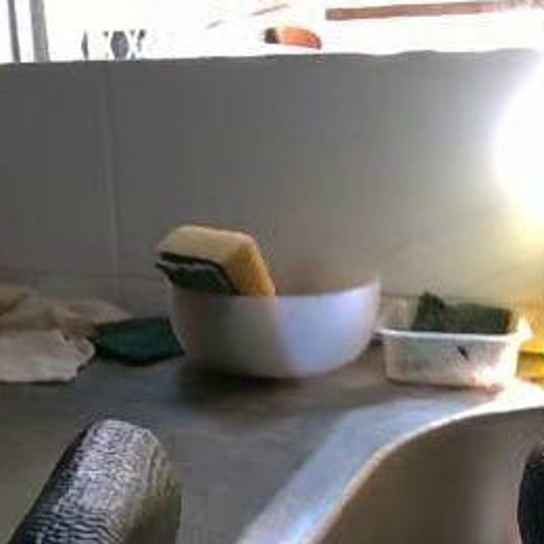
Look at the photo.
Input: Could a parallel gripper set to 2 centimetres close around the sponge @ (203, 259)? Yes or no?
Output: no
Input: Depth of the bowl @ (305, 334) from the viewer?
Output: 49.4 centimetres
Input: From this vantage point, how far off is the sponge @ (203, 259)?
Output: 48.5 centimetres
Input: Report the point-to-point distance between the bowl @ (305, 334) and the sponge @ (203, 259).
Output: 7.3 centimetres
